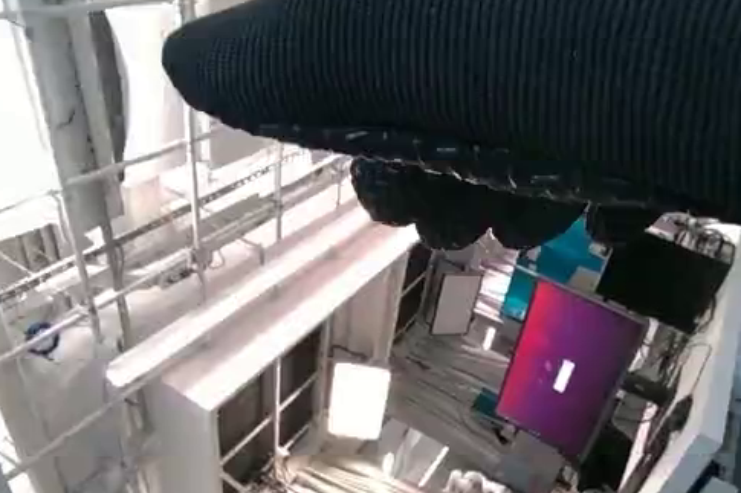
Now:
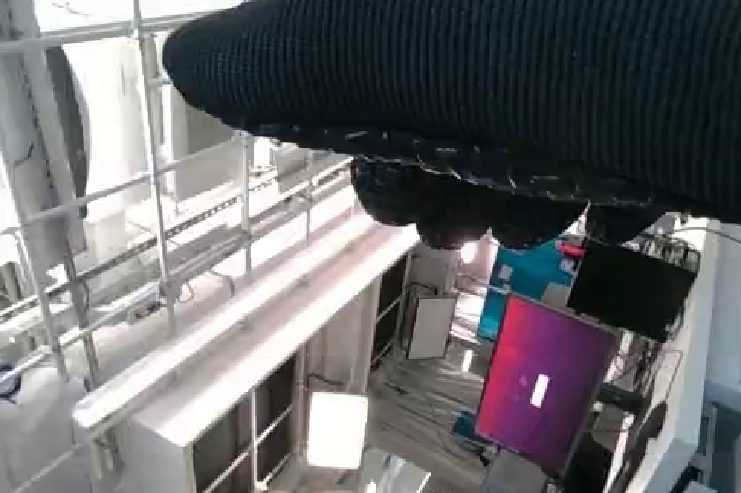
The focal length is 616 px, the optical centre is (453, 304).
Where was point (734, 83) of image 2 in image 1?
on the gripper
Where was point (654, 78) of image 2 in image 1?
on the gripper
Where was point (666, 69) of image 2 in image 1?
on the gripper
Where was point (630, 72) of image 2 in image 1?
on the gripper
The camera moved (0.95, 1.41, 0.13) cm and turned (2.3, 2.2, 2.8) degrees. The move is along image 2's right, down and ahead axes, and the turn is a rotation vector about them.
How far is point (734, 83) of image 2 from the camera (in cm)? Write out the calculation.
Same point in image 1: it moves with the camera, so can't triangulate
Depth ≈ 5.6 cm
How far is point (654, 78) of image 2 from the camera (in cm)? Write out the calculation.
Same point in image 1: it moves with the camera, so can't triangulate
Depth ≈ 6.0 cm
